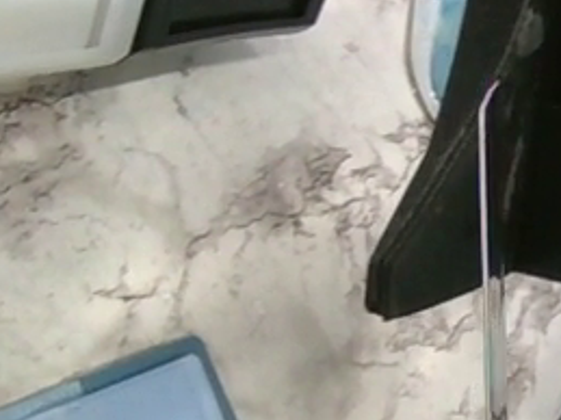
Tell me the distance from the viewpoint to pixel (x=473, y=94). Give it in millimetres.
230 millimetres
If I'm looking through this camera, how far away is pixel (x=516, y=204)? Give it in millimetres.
258 millimetres
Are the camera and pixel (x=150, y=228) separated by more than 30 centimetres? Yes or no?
Yes
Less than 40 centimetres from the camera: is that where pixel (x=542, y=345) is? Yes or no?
No
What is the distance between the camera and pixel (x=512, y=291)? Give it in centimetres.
58 centimetres
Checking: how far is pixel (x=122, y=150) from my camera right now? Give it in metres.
0.37 metres
